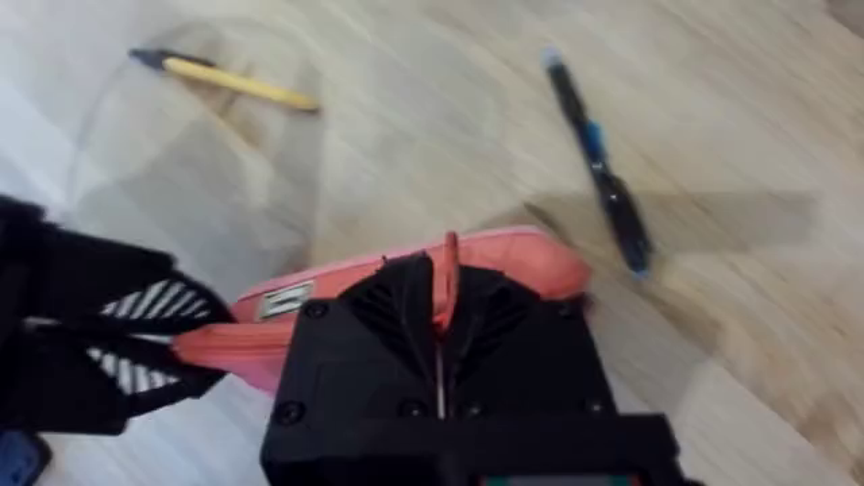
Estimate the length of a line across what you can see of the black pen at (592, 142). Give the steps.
True span ~ 14.4 cm
Endpoints: (554, 50), (647, 275)
Apparent span = sqrt((647 - 554)**2 + (275 - 50)**2) = 243 px
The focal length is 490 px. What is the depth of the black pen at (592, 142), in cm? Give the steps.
Distance from the camera = focal length * true span / apparent span = 490 * 14.4 / 243 = 29.0 cm
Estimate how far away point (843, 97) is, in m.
0.268
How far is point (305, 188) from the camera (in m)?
0.332
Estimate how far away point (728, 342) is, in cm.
28.2
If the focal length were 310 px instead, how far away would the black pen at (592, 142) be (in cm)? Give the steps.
Distance from the camera = focal length * true span / apparent span = 310 * 14.4 / 243 = 18.4 cm
